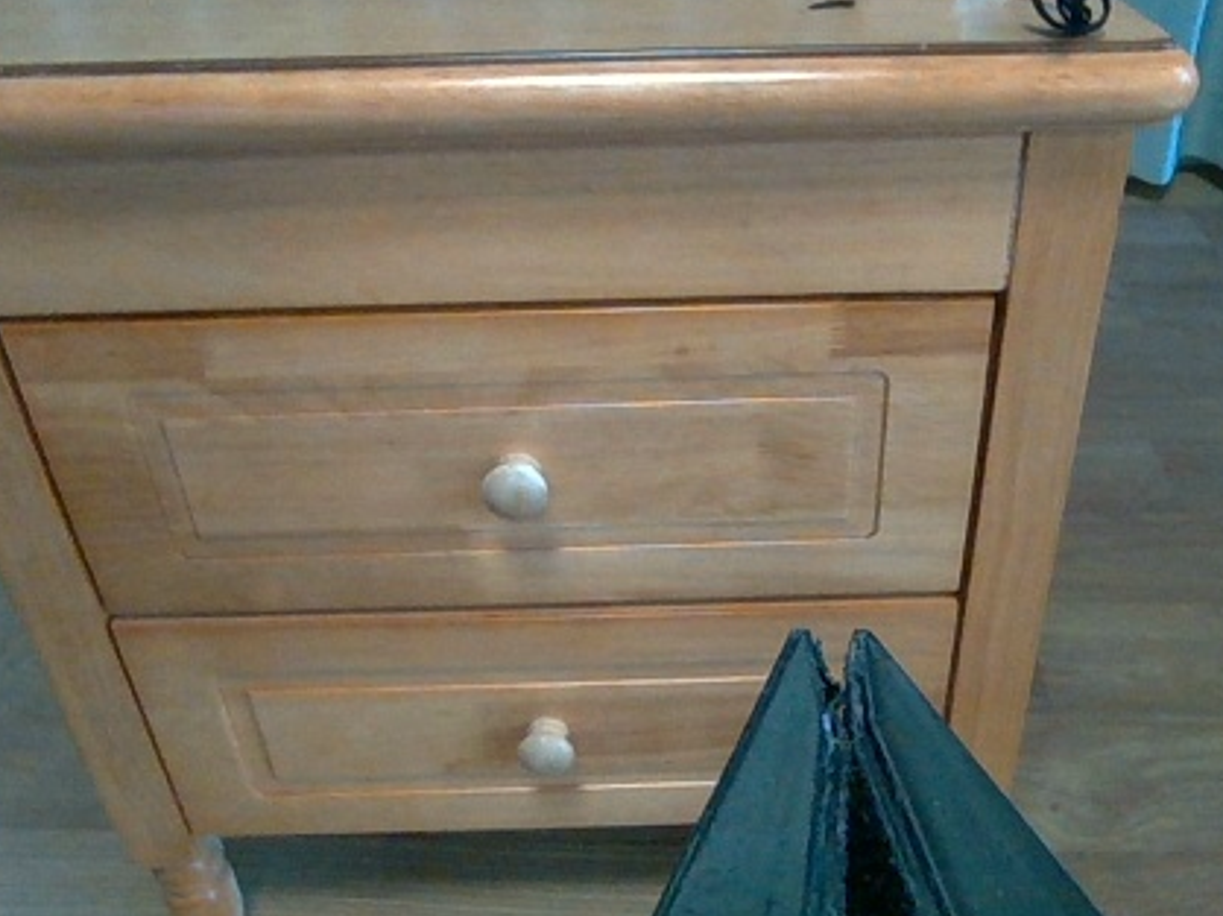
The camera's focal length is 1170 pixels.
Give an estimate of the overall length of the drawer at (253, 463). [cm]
It's about 36.8 cm long.
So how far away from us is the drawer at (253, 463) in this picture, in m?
Its depth is about 0.461 m.
